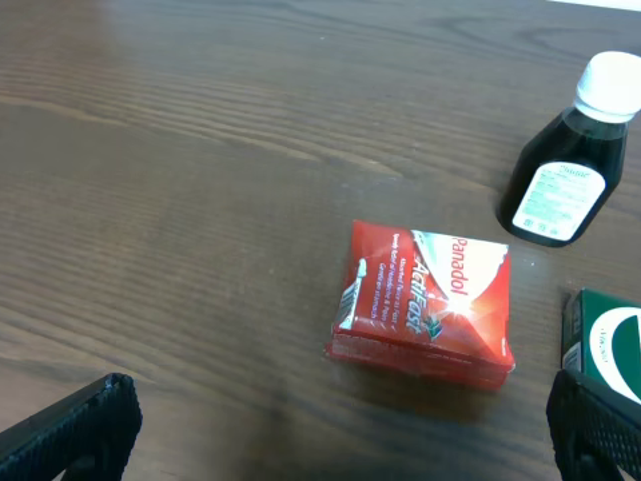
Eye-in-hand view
Query: From which side should air be blown at the white cap at column 618, row 79 to move it toward the photo's middle, right or left?
Result: right
Query: If a grasp were aimed at the exact centre of this view, on which side of the dark bottle at column 565, row 178 would the gripper close, left or right?
Result: left
Query: Suppose the white cap at column 618, row 79 was the goal and the gripper had been traveling to the right as the camera sees it. Has it stopped short or overshot?
Result: stopped short
Query: Moving your eyes upward from the bottom of the picture, which do you hit first: the dark bottle at column 565, row 178 or the white cap at column 618, row 79?
Result: the dark bottle
Query: Suppose another picture is butted against this photo's right edge. Is the dark bottle at column 565, row 178 nearer that shared border than the opposite edge?
Result: yes
